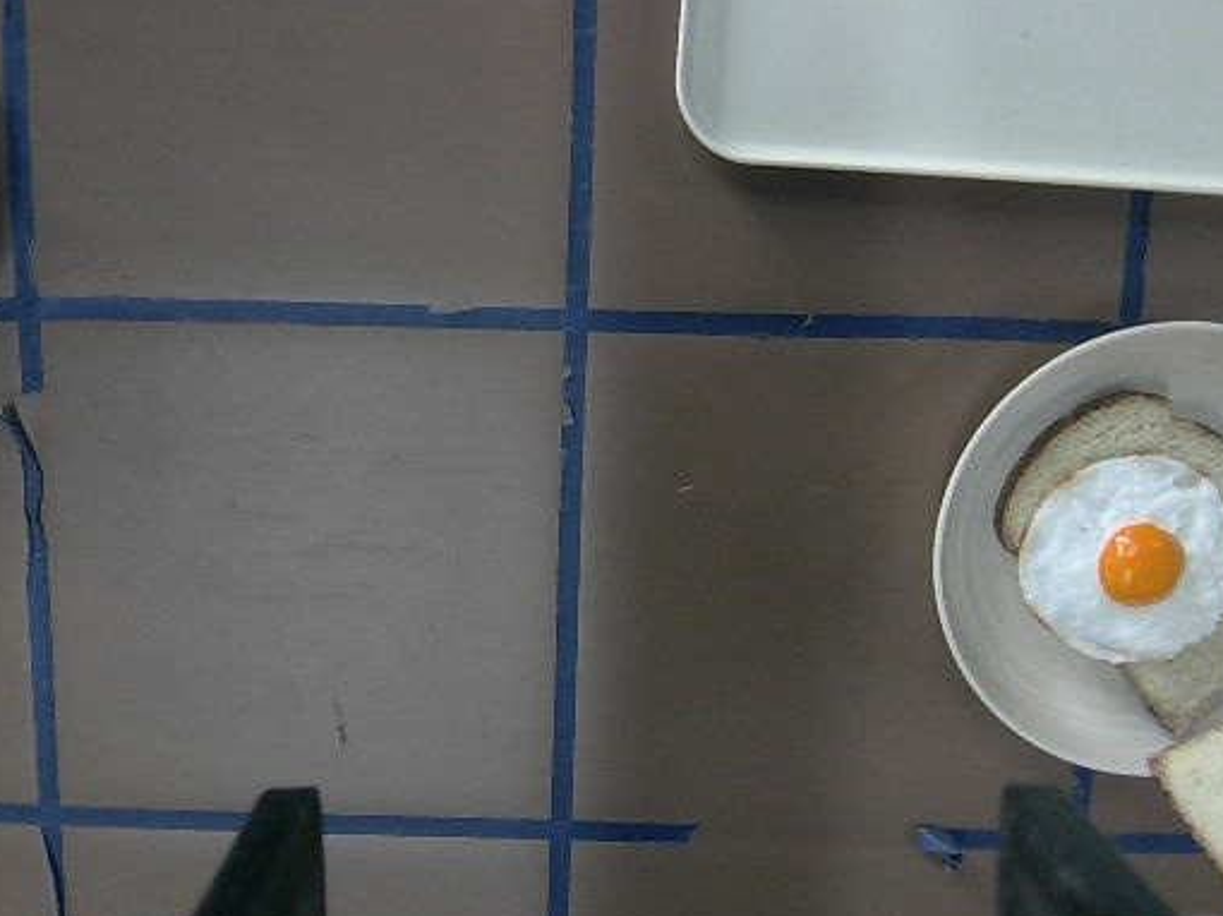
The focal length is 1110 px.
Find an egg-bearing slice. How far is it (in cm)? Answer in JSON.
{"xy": [1130, 550], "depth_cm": 46.5}
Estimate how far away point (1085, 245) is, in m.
0.48
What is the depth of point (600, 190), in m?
0.48
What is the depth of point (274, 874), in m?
0.12
